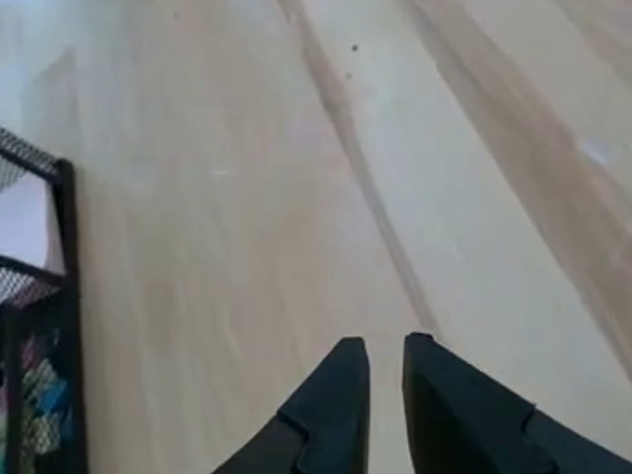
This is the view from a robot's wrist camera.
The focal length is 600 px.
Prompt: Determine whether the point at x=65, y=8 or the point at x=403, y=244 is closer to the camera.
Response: The point at x=403, y=244.

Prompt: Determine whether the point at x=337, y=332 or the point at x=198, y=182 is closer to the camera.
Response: The point at x=337, y=332.

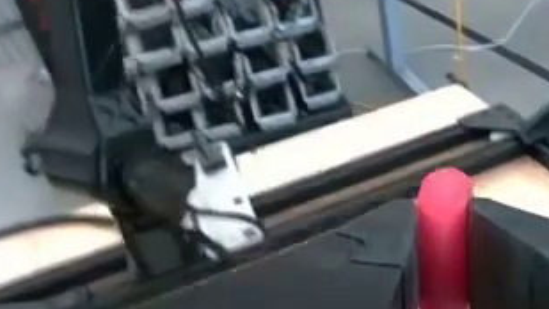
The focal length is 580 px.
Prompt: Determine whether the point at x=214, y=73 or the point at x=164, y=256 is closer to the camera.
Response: The point at x=164, y=256.

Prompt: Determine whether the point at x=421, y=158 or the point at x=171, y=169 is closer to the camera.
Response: The point at x=171, y=169.

